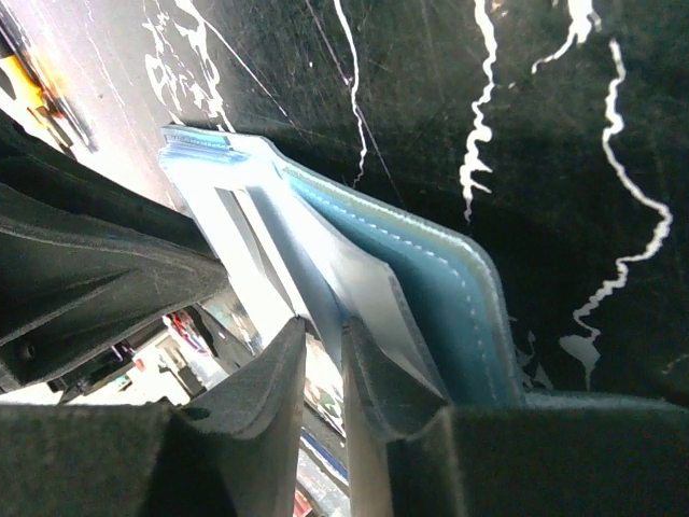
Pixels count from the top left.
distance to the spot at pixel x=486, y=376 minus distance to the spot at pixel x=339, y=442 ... -215 mm
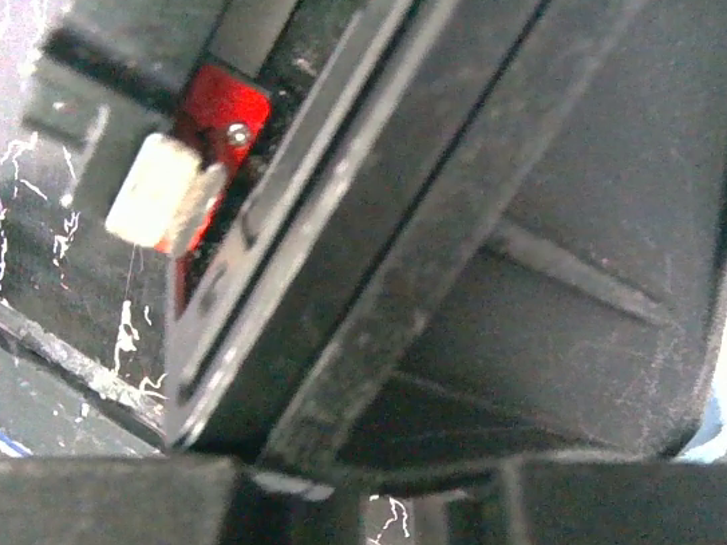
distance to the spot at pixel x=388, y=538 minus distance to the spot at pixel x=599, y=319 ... 181 mm
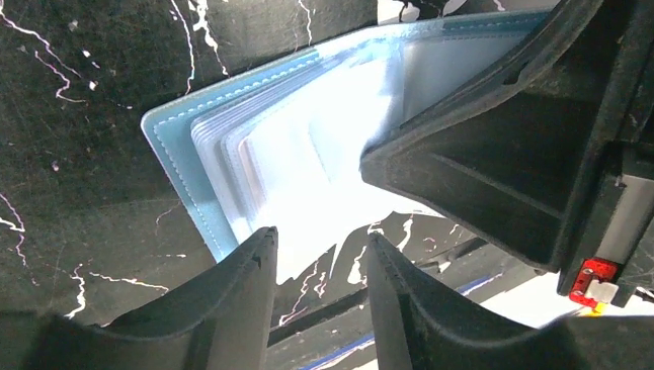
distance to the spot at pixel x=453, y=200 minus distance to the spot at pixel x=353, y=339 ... -189 mm
